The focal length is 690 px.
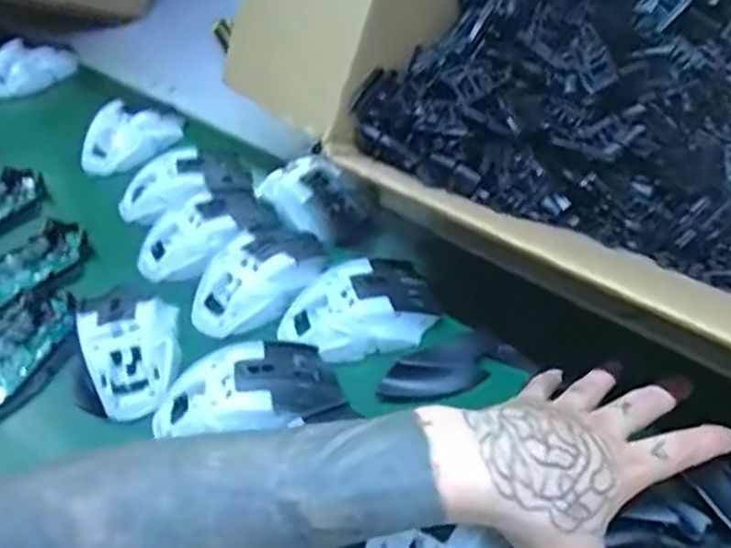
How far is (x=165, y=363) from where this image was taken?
470 millimetres

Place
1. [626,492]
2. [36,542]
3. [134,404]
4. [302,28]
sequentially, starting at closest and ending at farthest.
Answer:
[36,542] < [626,492] < [134,404] < [302,28]

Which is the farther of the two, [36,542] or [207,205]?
[207,205]

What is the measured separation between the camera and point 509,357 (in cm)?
46.8

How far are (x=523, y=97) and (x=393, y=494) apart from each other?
0.294 metres

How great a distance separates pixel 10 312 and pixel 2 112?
1.308 ft

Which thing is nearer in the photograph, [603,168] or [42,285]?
[603,168]

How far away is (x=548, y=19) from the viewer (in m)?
0.482

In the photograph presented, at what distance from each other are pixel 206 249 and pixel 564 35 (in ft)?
0.999

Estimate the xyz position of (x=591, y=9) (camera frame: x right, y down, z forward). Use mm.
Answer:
(158, -184, 483)

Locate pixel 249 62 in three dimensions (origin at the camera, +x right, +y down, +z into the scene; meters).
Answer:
(-0.102, -0.186, 0.612)

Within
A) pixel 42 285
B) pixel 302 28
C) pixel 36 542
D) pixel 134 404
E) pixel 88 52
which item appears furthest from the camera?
pixel 88 52

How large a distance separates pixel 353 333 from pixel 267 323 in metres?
0.075

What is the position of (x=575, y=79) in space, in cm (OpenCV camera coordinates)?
(14.3, -13.3, 47.5)

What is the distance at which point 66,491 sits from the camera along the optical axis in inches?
11.22

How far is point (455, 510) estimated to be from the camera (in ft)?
0.999

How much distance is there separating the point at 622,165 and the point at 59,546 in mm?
408

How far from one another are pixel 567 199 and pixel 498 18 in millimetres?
132

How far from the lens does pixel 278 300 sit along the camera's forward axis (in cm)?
51.1

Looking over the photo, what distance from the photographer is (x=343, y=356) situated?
471 mm

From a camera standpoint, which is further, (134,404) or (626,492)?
(134,404)

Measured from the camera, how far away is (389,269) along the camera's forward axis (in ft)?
1.686

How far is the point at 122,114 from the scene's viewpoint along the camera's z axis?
0.683m
